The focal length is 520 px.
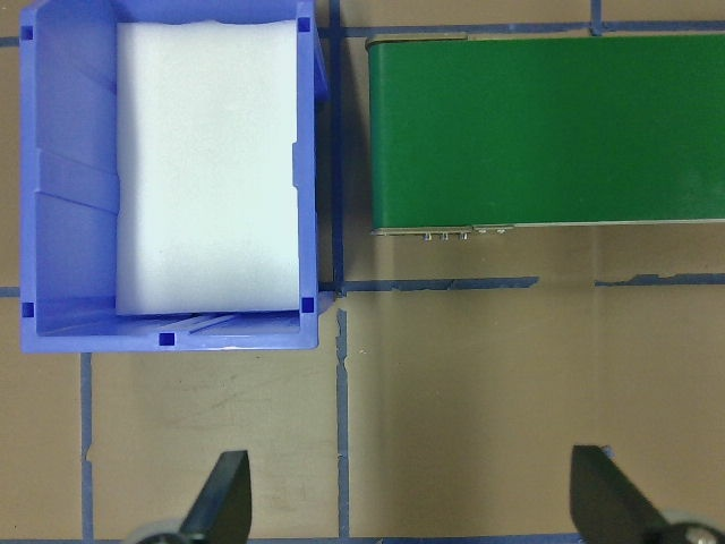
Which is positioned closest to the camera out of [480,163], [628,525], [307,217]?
[628,525]

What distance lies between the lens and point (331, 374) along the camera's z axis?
1.612ft

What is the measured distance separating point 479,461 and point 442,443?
3.9 cm

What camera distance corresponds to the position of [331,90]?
0.49 meters

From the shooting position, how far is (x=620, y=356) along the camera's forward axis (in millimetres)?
486

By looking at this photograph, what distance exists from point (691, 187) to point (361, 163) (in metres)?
0.28

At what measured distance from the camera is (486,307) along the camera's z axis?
48.8 cm

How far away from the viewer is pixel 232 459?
132 mm

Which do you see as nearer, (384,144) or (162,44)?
(384,144)

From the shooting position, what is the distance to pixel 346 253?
19.32 inches

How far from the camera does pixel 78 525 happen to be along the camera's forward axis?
1.628 ft

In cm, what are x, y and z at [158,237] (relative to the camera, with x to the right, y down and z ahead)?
(-18.4, -3.1, 46.1)

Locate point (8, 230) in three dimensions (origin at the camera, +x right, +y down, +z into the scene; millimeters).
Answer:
(-341, -40, 497)

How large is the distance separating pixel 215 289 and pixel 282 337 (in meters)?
0.13

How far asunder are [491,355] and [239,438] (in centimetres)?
24.8

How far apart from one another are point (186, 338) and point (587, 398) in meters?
0.36

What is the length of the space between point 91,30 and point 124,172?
0.12 m

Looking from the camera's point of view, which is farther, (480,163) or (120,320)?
(120,320)

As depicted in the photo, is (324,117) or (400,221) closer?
(400,221)

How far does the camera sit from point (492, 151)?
420 mm

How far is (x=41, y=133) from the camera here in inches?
14.59

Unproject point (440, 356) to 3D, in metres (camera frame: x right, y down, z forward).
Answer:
(0.068, 0.079, 0.489)

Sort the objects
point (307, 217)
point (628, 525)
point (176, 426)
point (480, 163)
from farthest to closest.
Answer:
point (176, 426) → point (480, 163) → point (307, 217) → point (628, 525)
